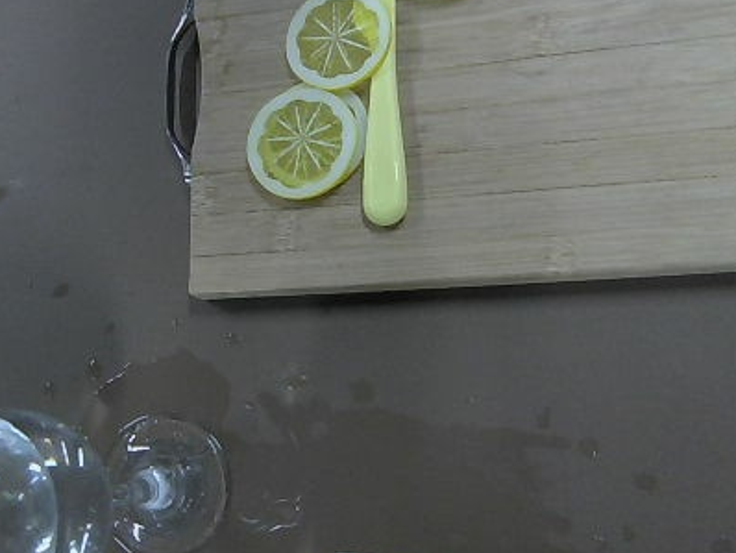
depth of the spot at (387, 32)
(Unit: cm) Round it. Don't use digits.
Forty-two centimetres
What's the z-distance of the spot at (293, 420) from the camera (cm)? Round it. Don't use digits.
Forty-three centimetres
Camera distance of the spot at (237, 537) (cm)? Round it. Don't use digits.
Forty-three centimetres
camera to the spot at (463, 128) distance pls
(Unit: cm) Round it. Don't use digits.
Forty-two centimetres
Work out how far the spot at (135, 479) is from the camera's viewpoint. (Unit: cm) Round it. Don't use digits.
Forty-four centimetres
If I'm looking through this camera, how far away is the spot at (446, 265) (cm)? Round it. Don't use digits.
Forty-one centimetres
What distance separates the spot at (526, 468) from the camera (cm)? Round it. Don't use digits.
Forty-one centimetres
